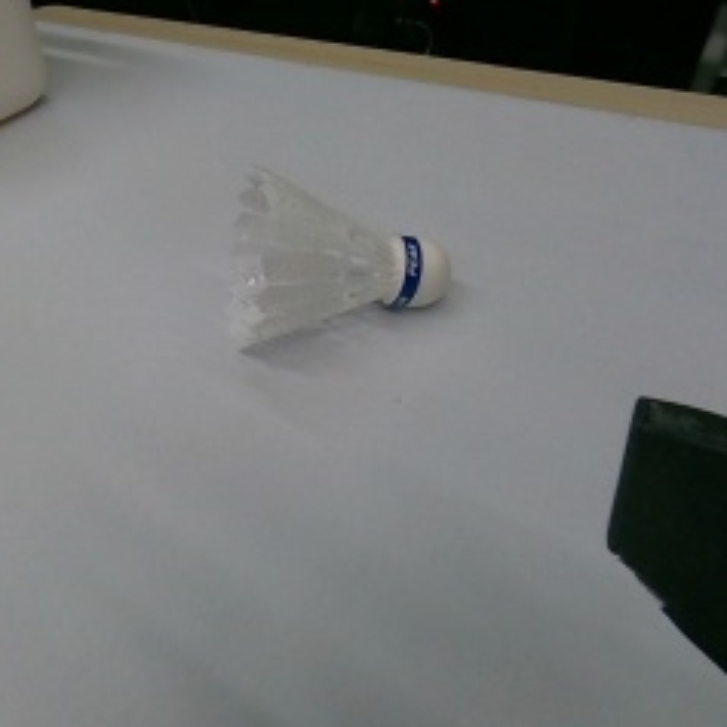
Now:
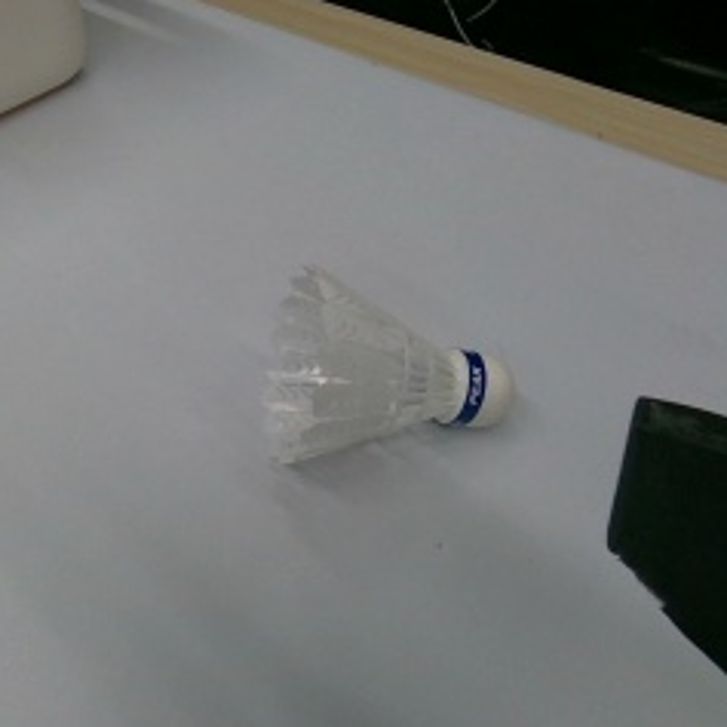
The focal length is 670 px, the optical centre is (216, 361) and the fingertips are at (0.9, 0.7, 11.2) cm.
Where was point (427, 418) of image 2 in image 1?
[374, 300]
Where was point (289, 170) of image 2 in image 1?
[239, 147]
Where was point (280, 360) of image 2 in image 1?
[237, 276]
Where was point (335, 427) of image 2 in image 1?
[289, 312]
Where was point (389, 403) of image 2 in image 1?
[335, 284]
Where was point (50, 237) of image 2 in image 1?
[25, 221]
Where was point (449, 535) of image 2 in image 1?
[407, 393]
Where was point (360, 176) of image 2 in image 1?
[303, 144]
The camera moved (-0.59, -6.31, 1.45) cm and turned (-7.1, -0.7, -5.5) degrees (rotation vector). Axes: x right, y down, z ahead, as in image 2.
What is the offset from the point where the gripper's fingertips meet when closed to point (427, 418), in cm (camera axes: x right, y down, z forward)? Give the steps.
Same point in image 1: (374, 300)
Lens distortion: small
With the camera's turn undone = (374, 300) rotated by (7.1, 0.7, 5.5) degrees = (395, 231)
Shift in y = 231 − 418 = -187 px
Pixels from centre = 231 − 361 = -130 px
Depth = (focal length × move down − pixels from centre × move ahead) / shift = (670 × (-6.31) − (-130) × 1.45) / (-187) = (-4227.7 − (-188.5)) / (-187) = -4039.2 / (-187) = 21.6 cm
Right of the camera = (x − centre x) × depth / focal length = (427 − 216) × 21.6 / 670 = 6.8 cm
Down from the camera = (y − centre y) × depth / focal length = (418 − 361) × 21.6 / 670 = 1.8 cm
From the fingertips = (right, down, depth) − fingertips = (6.8, 1.8, 21.6) − (0.9, 0.7, 11.2) = (5.9, 1.1, 10.4) cm
Is that point where the fingertips would close? no
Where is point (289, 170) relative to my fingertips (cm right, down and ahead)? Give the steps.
Same point in image 1: (239, 147)
Lens distortion: small
With the camera's turn undone = (239, 147) rotated by (7.1, 0.7, 5.5) degrees = (274, 55)
Shift in y = 55 − 170 = -115 px
Pixels from centre = 55 − 361 = -306 px
Depth = (focal length × move down − pixels from centre × move ahead) / shift = (670 × (-6.31) − (-306) × 1.45) / (-115) = (-4227.7 − (-443.7)) / (-115) = -3784 / (-115) = 32.9 cm
Right of the camera = (x − centre x) × depth / focal length = (289 − 216) × 32.9 / 670 = 3.6 cm
Down from the camera = (y − centre y) × depth / focal length = (170 − 361) × 32.9 / 670 = -9.4 cm
From the fingertips = (right, down, depth) − fingertips = (3.6, -9.4, 32.9) − (0.9, 0.7, 11.2) = (2.7, -10.1, 21.7) cm
Is that point where the fingertips would close? no
